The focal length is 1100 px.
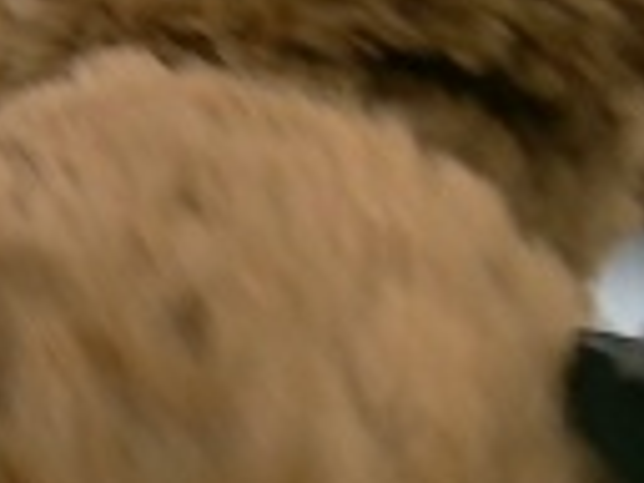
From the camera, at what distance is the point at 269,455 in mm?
81

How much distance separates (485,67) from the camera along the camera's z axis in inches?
5.80

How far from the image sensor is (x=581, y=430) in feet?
0.320

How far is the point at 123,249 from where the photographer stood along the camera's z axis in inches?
3.50

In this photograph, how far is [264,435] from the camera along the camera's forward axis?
0.082 meters

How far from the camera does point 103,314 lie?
3.30 inches

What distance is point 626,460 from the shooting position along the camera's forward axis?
9.2cm

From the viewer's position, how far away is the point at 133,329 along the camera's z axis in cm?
8.4

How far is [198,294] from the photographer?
0.290 feet
